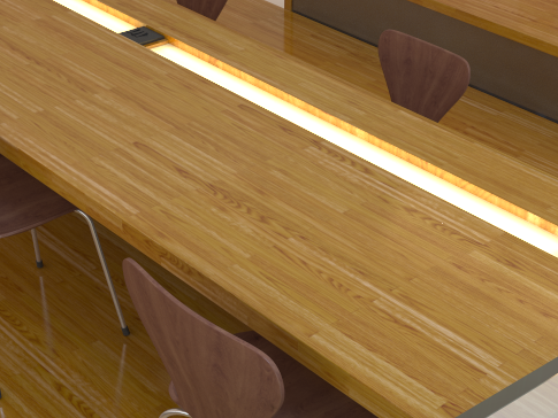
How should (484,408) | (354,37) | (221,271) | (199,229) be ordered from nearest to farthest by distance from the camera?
(484,408) < (221,271) < (199,229) < (354,37)

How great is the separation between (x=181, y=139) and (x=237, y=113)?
0.18 metres

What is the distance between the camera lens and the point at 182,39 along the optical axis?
2.71 metres

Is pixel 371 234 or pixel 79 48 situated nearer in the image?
pixel 371 234

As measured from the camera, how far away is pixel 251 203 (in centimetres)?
200

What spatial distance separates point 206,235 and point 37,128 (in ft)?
1.88

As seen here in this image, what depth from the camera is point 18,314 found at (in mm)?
2690

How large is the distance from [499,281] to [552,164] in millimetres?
2439

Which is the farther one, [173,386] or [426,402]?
[173,386]

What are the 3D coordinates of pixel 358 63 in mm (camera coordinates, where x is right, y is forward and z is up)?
(381, 4925, 691)

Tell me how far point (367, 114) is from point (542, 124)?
2261mm

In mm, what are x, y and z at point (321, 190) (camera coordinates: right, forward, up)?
(86, 2051, 37)

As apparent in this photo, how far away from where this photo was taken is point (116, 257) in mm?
2920

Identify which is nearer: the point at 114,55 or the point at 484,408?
the point at 484,408

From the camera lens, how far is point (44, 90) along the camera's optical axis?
2.43 meters

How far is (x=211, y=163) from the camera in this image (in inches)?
84.2

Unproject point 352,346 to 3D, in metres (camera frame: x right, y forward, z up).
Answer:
(0.12, 1.62, -0.22)

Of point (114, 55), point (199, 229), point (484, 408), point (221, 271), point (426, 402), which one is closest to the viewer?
point (484, 408)

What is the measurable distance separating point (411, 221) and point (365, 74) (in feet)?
9.67

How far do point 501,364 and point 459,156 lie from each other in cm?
70

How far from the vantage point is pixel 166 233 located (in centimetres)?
191

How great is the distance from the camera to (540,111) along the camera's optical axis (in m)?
4.48

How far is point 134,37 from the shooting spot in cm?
273
